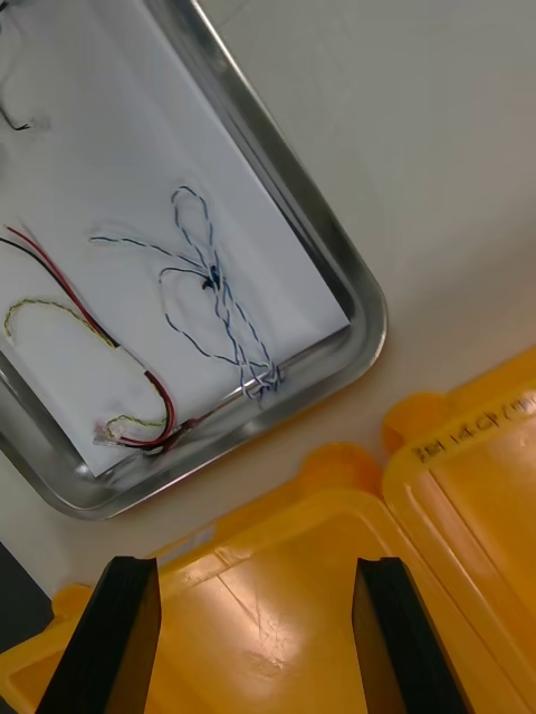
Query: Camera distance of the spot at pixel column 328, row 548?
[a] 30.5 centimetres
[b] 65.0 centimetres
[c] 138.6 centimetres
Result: [a]
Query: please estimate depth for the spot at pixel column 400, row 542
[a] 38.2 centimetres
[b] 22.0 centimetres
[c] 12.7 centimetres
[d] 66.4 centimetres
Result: [b]
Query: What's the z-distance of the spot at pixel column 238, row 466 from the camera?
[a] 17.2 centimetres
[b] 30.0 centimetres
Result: [b]
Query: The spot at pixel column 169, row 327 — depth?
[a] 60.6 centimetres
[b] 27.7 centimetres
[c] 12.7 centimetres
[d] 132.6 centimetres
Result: [b]
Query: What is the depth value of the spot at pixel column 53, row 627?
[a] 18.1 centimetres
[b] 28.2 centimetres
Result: [b]
